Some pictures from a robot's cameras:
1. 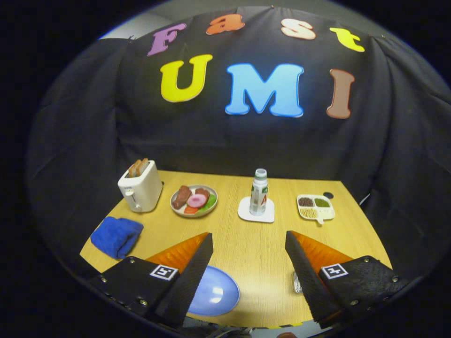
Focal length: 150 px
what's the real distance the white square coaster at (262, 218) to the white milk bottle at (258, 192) 125 millimetres
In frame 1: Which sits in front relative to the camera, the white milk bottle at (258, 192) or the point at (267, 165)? the white milk bottle at (258, 192)
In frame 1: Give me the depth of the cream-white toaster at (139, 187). 500 millimetres
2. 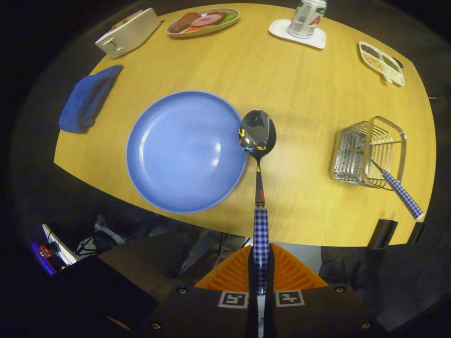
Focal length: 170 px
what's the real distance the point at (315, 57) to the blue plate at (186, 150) 350 millimetres
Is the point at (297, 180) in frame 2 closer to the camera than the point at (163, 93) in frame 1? yep
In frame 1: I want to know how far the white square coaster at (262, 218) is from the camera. 518 millimetres
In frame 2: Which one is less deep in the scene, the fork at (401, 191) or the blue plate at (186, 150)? the fork
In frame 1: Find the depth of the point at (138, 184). 493 millimetres
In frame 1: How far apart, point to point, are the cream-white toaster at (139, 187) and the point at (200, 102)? 495 millimetres
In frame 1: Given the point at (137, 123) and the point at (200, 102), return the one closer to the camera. the point at (200, 102)
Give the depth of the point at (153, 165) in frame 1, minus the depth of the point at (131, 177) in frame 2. 344 millimetres
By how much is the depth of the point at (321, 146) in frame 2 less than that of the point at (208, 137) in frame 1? 485 millimetres
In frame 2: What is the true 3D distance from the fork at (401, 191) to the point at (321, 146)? 161 millimetres
